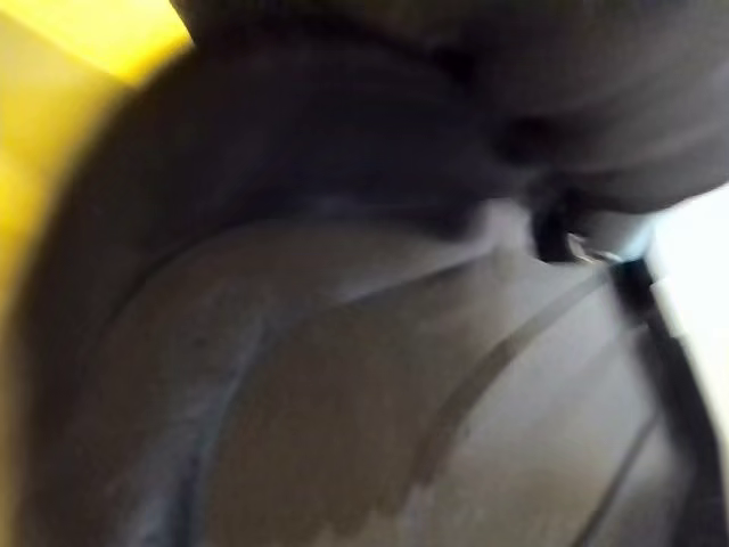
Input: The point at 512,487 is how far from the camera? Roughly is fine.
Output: 86 mm.
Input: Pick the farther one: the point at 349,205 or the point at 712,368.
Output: The point at 712,368.
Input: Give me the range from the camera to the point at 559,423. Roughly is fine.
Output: 96 mm.
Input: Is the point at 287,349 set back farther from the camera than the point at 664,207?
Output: Nope.
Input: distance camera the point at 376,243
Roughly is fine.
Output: 99 mm.
